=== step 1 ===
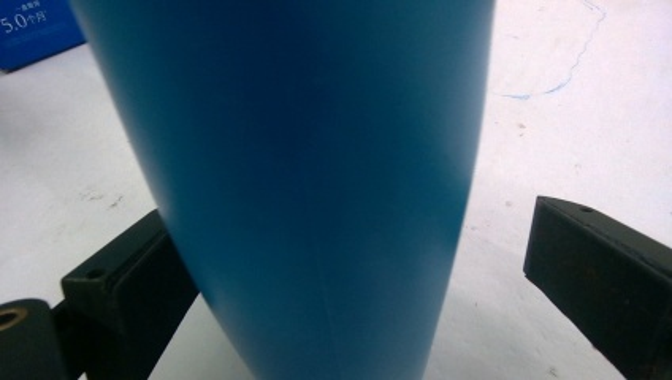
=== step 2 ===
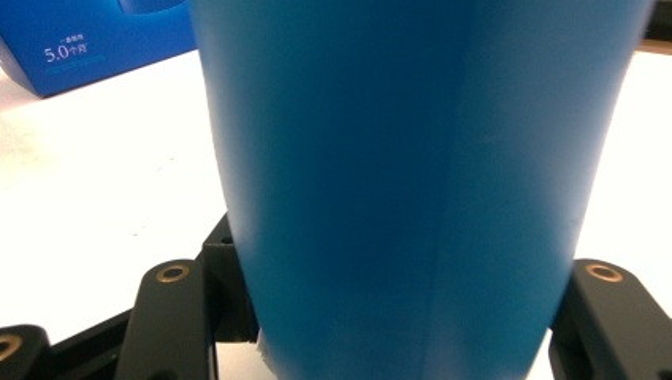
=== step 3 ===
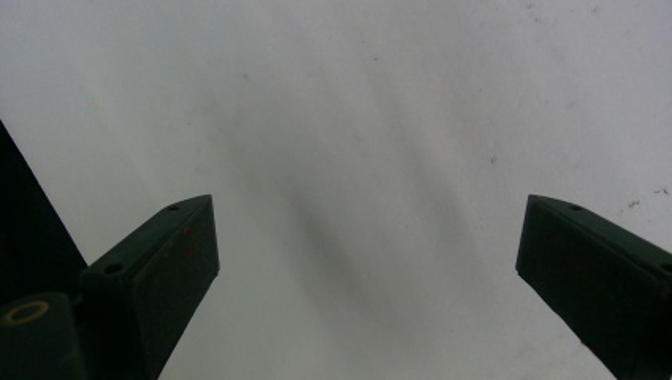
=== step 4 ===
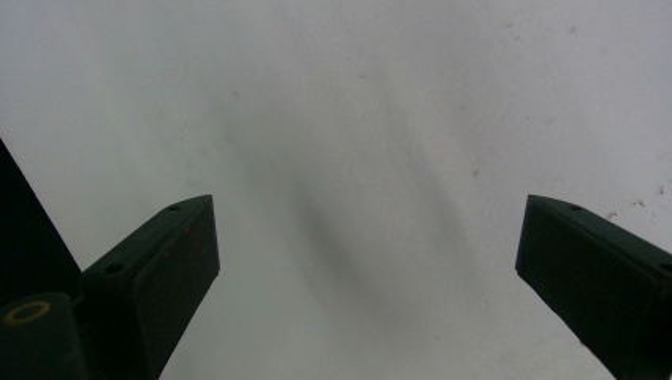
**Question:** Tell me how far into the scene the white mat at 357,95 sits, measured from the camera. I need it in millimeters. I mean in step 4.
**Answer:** Around 137 mm.

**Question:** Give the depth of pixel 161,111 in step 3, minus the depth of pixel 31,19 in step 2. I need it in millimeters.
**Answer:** -135 mm.

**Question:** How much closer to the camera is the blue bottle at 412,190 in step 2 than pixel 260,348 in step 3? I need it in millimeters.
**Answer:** 103 mm.

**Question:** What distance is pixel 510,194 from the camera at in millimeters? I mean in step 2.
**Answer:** Around 43 mm.

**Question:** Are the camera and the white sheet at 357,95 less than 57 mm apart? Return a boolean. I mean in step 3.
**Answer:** False

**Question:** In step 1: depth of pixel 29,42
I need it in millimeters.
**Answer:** Around 286 mm.

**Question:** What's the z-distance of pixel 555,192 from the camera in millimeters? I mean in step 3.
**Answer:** Around 135 mm.

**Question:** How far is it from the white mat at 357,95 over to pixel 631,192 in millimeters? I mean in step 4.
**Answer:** Around 117 mm.

